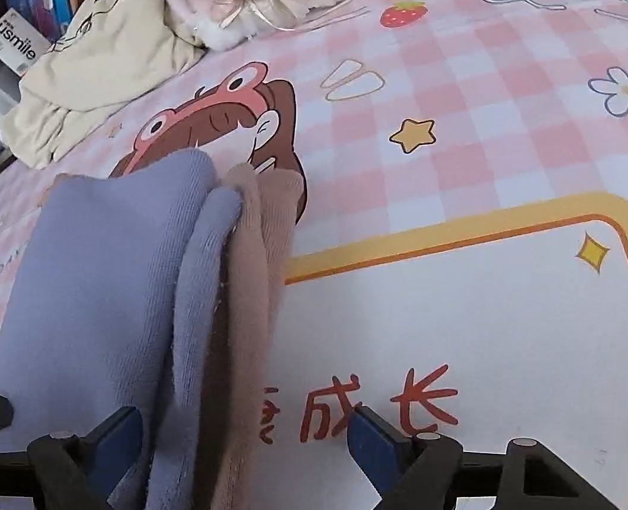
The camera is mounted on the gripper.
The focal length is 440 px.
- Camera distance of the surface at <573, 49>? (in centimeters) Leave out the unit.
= 20.7
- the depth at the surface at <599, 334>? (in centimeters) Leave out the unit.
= 13.5
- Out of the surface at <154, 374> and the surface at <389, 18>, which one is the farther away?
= surface at <389, 18>
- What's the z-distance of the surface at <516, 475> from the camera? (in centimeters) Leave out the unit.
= 7.2
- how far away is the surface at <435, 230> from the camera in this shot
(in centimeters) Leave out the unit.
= 18.8
